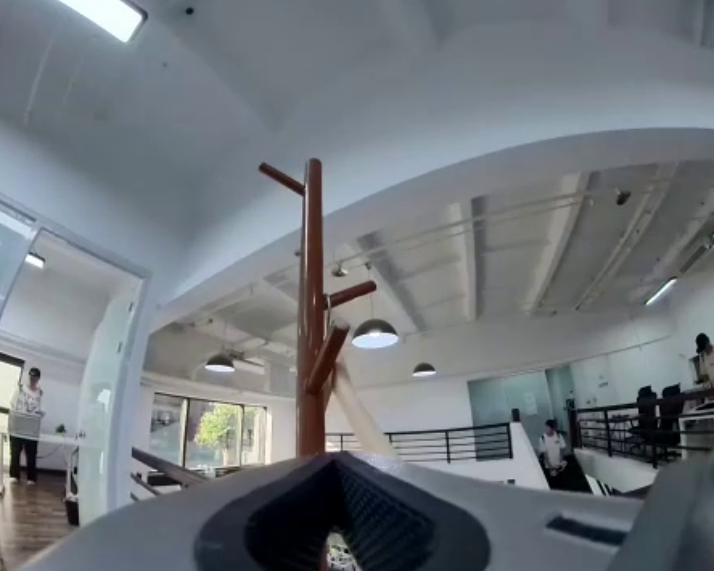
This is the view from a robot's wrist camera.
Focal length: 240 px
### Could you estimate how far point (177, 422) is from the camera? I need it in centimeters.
393.9 centimeters.

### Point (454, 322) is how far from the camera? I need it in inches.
241.8 inches.

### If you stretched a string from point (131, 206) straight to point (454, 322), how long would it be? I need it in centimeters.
658.9 centimeters.

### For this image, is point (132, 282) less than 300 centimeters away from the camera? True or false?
True.

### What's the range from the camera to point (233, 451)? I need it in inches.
189.7 inches.

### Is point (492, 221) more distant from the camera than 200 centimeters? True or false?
True.

